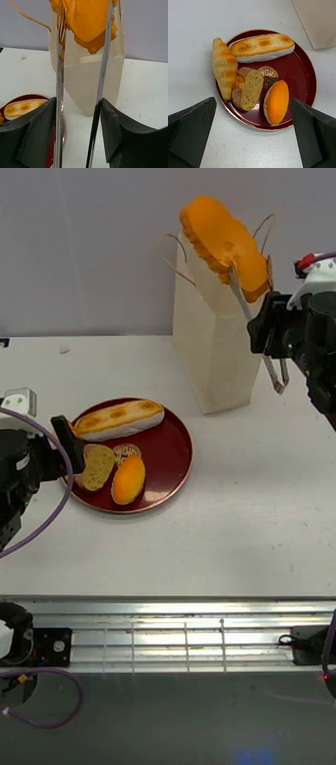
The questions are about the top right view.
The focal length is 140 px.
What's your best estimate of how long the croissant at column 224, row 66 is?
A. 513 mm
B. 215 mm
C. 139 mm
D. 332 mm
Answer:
C
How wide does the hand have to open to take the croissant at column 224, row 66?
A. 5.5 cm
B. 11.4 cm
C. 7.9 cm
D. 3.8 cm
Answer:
A
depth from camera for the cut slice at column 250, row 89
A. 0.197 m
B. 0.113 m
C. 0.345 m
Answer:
C
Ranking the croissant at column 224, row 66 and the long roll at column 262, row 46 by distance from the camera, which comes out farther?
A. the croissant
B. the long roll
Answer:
B
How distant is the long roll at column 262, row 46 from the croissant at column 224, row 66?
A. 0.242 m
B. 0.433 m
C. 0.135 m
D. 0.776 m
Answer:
C
